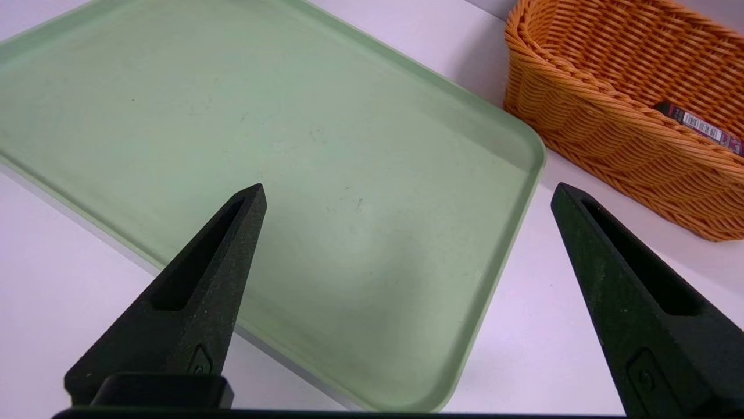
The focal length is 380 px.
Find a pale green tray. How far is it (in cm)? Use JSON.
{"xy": [290, 116], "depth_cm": 29.7}
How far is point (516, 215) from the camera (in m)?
0.29
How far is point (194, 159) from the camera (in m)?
0.26
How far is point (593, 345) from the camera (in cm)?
25.3
